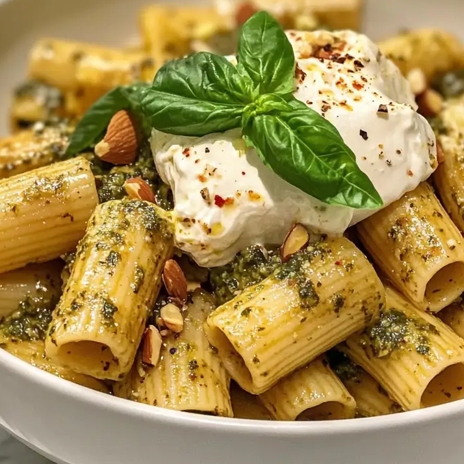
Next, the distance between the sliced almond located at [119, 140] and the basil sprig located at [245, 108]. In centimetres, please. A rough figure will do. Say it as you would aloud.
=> Five centimetres.
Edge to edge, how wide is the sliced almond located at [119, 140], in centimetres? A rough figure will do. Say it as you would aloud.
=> One centimetre.
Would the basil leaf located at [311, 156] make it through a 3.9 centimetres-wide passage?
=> Yep.
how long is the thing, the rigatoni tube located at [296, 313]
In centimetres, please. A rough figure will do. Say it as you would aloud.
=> Five centimetres.
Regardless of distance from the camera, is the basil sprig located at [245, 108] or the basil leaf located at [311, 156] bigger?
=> The basil sprig.
